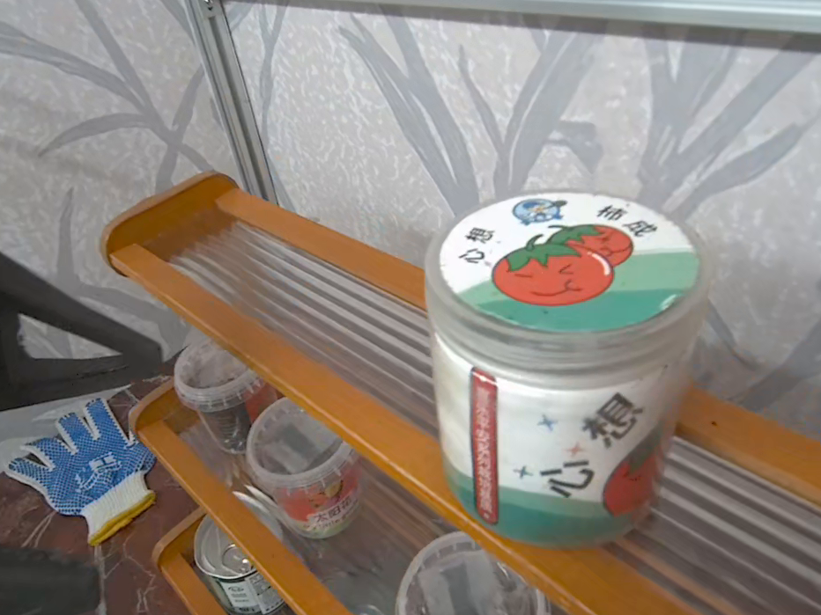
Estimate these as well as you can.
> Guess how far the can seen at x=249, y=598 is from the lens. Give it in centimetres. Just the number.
47.8
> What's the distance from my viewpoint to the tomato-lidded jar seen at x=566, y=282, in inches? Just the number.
6.7
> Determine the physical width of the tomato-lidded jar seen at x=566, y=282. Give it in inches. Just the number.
3.0
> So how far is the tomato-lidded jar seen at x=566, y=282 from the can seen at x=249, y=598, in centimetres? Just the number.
40.8
